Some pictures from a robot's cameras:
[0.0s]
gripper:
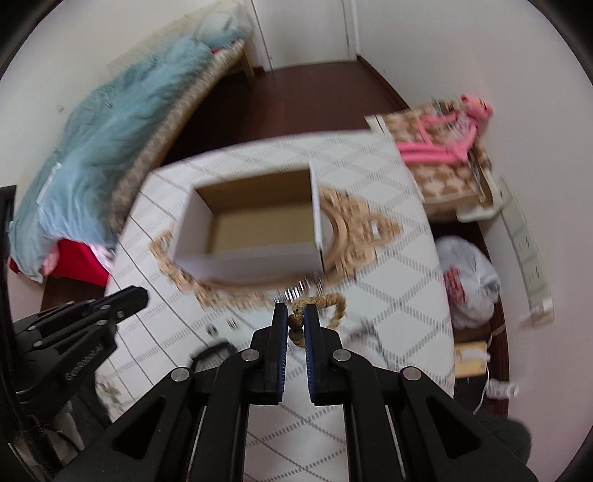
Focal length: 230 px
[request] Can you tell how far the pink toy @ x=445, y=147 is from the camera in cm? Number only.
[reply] 60.4
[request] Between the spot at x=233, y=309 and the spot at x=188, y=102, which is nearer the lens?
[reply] spot at x=233, y=309
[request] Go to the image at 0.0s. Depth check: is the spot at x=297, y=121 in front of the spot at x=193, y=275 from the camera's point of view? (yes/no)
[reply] no
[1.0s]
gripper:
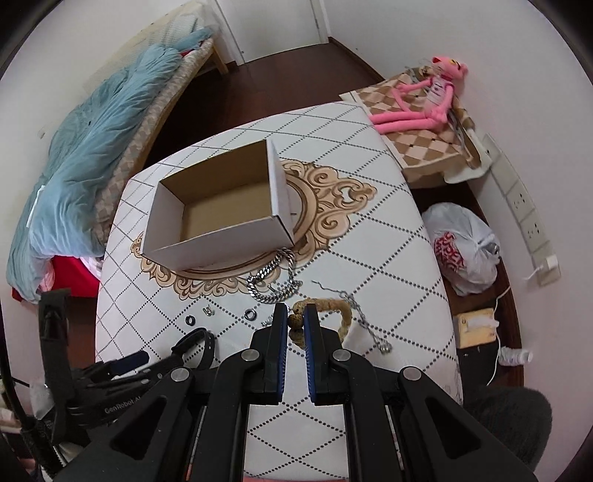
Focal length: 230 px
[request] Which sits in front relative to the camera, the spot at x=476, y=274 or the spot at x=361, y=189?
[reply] spot at x=361, y=189
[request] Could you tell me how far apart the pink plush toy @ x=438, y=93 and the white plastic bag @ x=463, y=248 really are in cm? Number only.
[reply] 47.3
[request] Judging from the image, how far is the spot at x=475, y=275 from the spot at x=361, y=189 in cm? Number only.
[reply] 45.1
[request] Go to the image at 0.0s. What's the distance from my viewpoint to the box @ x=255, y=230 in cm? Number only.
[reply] 32.9
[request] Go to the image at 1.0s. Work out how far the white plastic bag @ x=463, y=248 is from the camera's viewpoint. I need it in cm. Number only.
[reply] 45.3
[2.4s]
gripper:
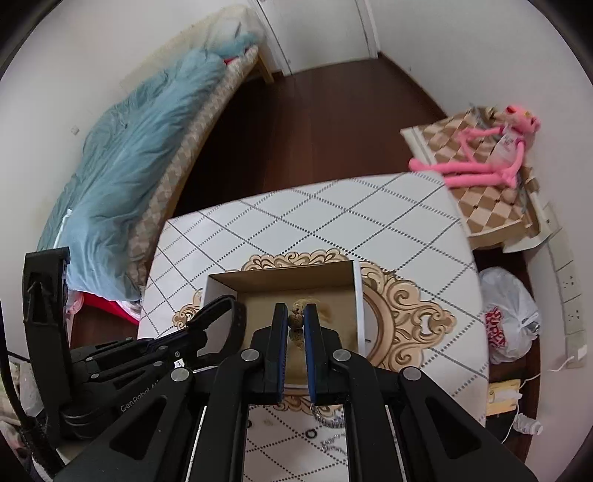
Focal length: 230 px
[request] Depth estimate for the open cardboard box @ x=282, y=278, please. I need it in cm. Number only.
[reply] 26.3
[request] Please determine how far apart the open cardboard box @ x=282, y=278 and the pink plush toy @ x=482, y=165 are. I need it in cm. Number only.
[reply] 67.6
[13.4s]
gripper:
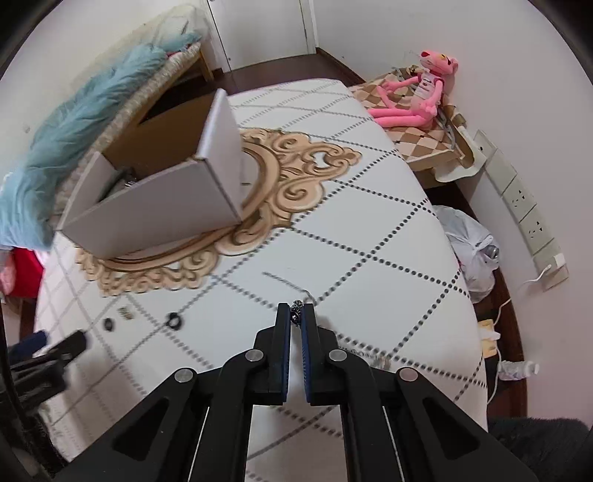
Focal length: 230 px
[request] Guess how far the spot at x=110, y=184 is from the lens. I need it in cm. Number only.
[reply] 16.4
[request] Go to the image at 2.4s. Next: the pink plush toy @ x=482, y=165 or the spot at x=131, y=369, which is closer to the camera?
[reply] spot at x=131, y=369
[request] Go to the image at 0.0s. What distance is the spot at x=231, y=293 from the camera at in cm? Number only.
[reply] 29.4
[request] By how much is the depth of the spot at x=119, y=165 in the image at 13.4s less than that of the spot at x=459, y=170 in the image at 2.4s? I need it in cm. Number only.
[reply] 29.4
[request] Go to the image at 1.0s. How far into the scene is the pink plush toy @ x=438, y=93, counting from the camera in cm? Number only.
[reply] 46.3
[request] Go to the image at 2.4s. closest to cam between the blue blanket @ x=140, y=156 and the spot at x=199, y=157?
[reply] blue blanket @ x=140, y=156
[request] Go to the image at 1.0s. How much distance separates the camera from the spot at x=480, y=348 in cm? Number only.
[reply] 45.5
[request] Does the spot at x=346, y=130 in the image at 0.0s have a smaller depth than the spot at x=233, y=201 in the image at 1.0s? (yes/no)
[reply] no
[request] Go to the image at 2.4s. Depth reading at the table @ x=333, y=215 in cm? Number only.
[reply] 33.0
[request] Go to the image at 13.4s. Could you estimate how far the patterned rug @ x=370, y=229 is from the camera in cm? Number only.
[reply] 16.1
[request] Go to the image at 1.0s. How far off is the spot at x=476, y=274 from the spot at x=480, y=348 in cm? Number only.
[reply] 23.4
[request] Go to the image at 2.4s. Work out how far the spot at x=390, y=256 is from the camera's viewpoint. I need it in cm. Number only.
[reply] 27.6
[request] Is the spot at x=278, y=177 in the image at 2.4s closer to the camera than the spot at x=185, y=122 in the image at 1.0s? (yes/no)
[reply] yes
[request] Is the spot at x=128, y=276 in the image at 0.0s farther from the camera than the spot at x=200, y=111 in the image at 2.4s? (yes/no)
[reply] no
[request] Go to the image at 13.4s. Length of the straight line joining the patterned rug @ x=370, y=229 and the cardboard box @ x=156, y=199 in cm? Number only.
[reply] 15.6
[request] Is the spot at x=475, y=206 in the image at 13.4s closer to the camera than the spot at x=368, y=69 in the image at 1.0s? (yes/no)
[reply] yes
